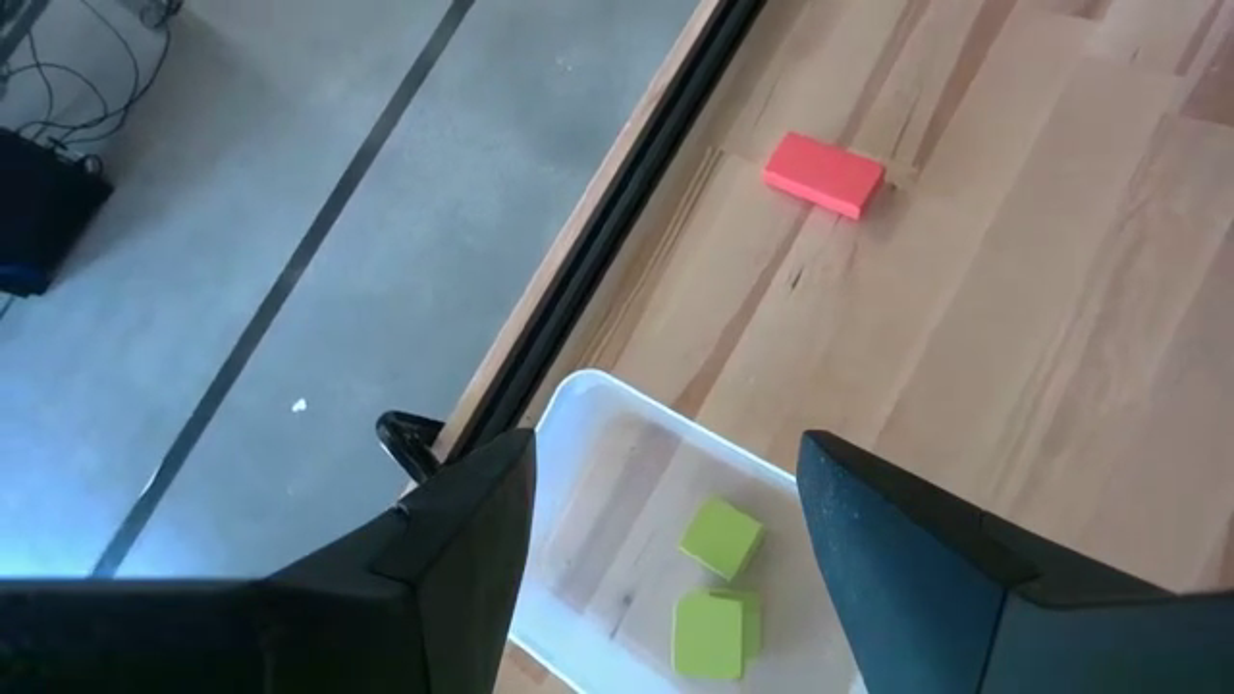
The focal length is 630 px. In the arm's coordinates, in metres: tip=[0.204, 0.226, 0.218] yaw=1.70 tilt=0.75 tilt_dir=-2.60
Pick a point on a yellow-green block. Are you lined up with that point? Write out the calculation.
Yellow-green block: at (722, 536)
Going straight down, the gripper lands at: (803, 528)
Offset right in the picture ≈ -0.036 m
Offset up in the picture ≈ -0.004 m
Picture right, in the arm's axes = (cos(yaw), sin(yaw)) = (cos(1.70), sin(1.70)) = (-0.129, 0.992)
Picture up, in the arm's axes = (-sin(yaw), cos(yaw)) = (-0.992, -0.129)
Move = offset right × picture right + offset up × picture up = -0.036 × (-0.129, 0.992) + (-0.004) × (-0.992, -0.129) = (0.009, -0.035) m
Target = tip + move = (0.204, 0.226) + (0.009, -0.035) = (0.213, 0.191) m
Length of the move = √(0.009² + (-0.035)²) = 0.036 m
Lined up (within 0.02 m)? 0.036 ≥ 0.02, so no
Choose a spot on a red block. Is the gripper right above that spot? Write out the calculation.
Red block: at (816, 170)
Going straight down, the gripper lands at: (803, 528)
Offset right in the picture ≈ 0.027 m
Offset up in the picture ≈ 0.193 m
Picture right, in the arm's axes = (cos(yaw), sin(yaw)) = (cos(1.70), sin(1.70)) = (-0.129, 0.992)
Picture up, in the arm's axes = (-sin(yaw), cos(yaw)) = (-0.992, -0.129)
Move = offset right × picture right + offset up × picture up = 0.027 × (-0.129, 0.992) + 0.193 × (-0.992, -0.129) = (-0.195, 0.002) m
Target = tip + move = (0.204, 0.226) + (-0.195, 0.002) = (0.009, 0.228) m
Length of the move = √((-0.195)² + 0.002²) = 0.195 m
Lined up (within 0.02 m)? 0.195 ≥ 0.02, so no
